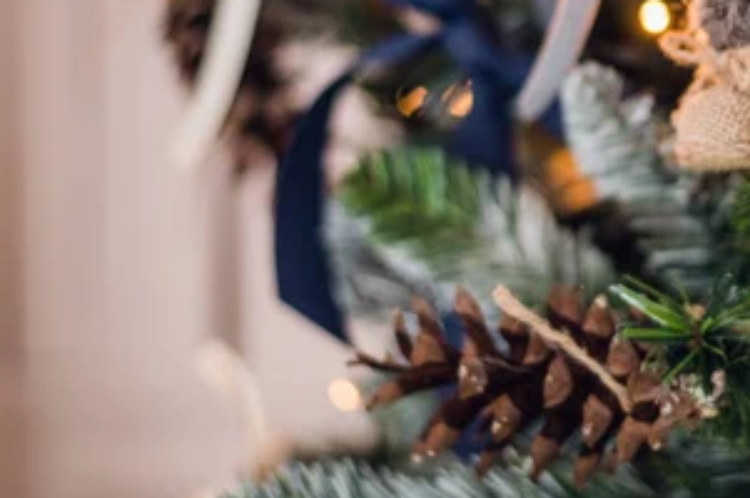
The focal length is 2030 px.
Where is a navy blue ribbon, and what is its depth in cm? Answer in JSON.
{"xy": [449, 41], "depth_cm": 69.8}
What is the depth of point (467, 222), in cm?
65.0
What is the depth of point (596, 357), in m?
0.56
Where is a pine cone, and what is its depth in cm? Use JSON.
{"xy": [536, 384], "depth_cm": 56.9}
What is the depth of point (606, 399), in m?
0.56
